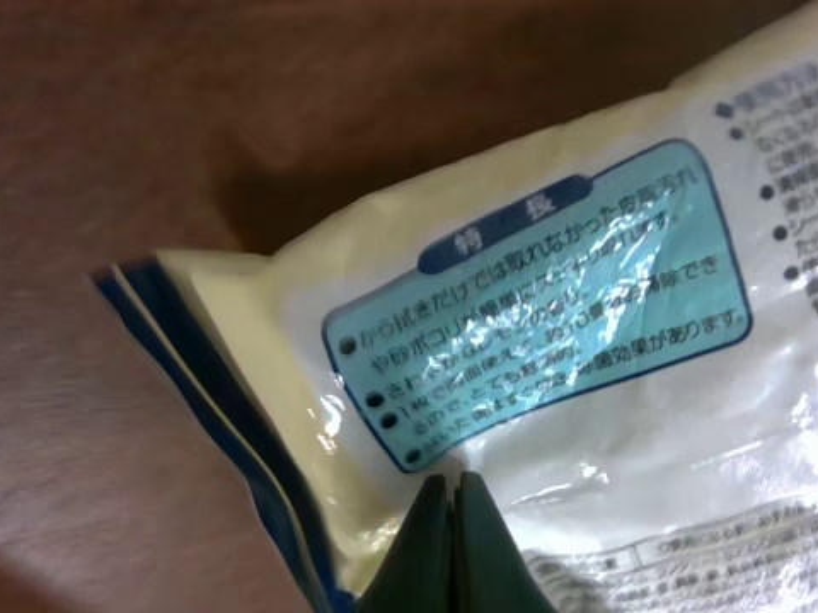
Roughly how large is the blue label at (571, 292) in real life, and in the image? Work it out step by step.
True size ≈ 6.0 cm
Edge pixels: (342, 384), (727, 230)
Apparent size = sqrt((727 - 342)^2 + (384 - 230)^2) = 415 px
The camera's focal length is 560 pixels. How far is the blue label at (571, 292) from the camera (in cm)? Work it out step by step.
Distance from the camera = focal length * true size / apparent size = 560 * 6.0 / 415 = 8.1 cm
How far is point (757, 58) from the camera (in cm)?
8.2
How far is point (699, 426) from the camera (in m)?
0.086
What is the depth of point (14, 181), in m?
0.090
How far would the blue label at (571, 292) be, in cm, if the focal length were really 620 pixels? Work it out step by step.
Distance from the camera = focal length * true size / apparent size = 620 * 6.0 / 415 = 9.0 cm
